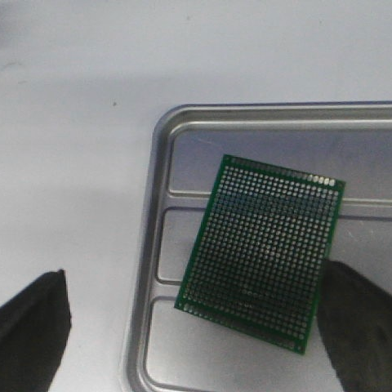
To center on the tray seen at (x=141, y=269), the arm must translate left.
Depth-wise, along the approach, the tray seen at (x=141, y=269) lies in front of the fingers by 0.08m.
